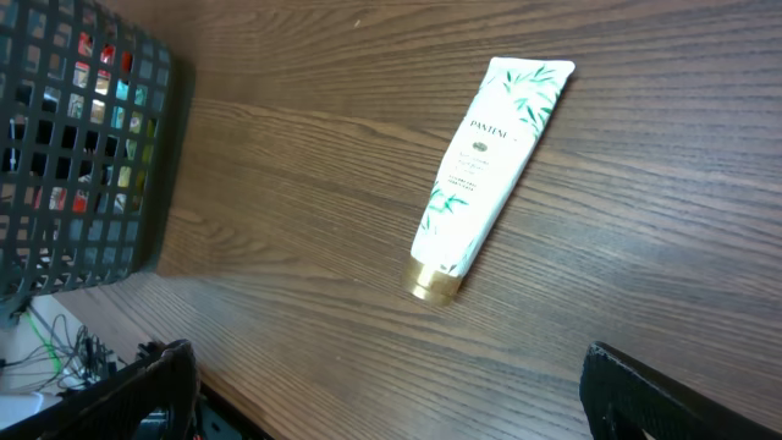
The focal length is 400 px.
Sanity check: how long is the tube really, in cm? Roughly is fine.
21 cm
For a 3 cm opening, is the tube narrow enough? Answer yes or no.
no
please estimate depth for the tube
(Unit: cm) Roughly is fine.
31 cm
